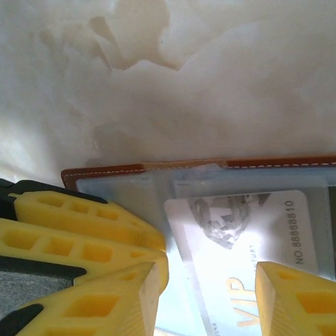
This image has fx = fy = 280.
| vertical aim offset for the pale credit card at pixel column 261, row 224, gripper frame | 0.013 metres up |
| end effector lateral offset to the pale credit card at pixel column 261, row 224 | 0.019 metres to the right |
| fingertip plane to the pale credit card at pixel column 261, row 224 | 0.011 metres |
